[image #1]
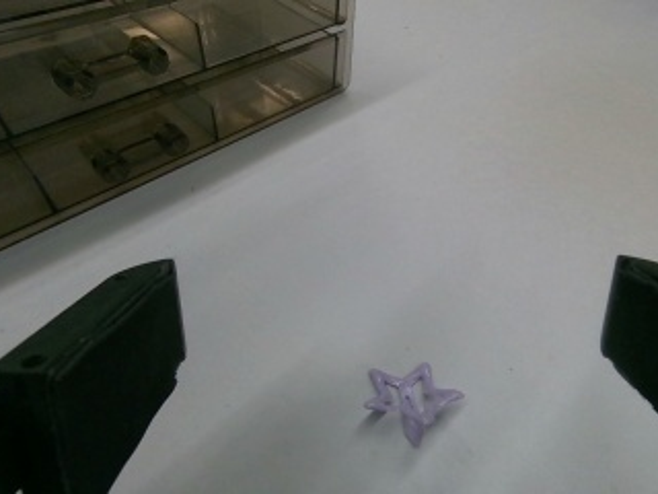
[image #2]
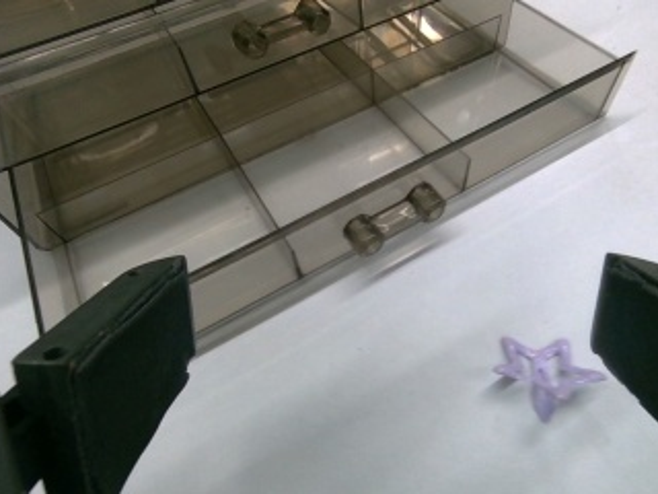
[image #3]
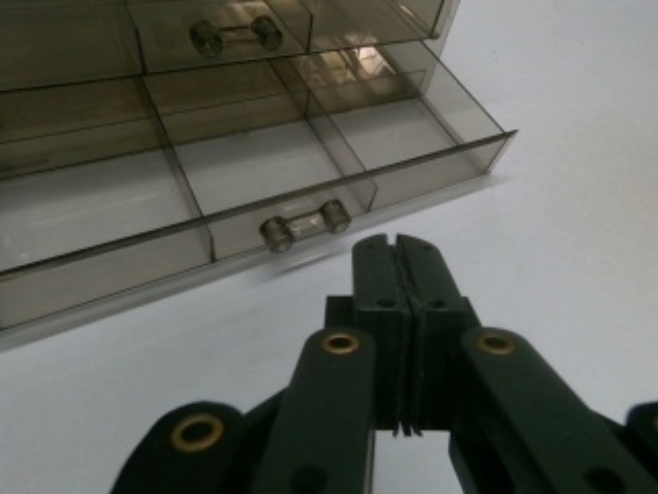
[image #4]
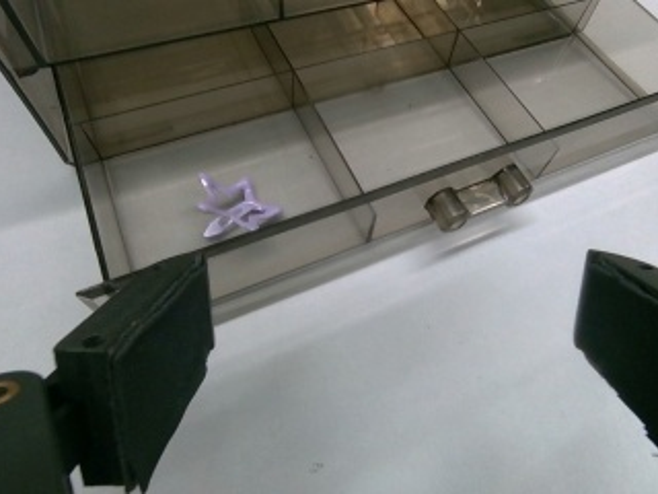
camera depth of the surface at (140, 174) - 16.0 cm
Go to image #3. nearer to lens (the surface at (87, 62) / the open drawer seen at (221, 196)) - The surface at (87, 62)
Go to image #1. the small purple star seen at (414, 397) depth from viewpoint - 13.8 cm
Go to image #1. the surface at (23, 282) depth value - 15.7 cm
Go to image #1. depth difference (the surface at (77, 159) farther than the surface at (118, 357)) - 9.3 cm
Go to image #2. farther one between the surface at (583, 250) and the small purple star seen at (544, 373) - The surface at (583, 250)
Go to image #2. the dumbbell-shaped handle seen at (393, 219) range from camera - 15.0 cm
